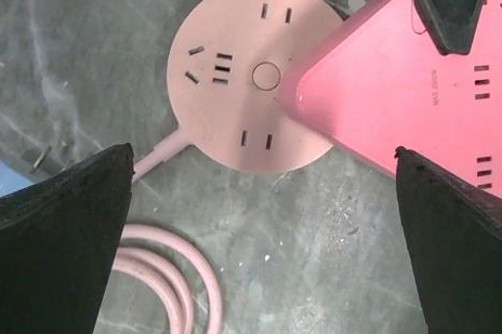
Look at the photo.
Tracing a straight line with your finger from the pink block near 383,94 toward the round pink socket disc, do you move left or right?
a) left
b) right
a
Which way should I push the pink block near 383,94 to get it farther from the round pink socket disc: left or right, from the camera's view?
a) left
b) right
b
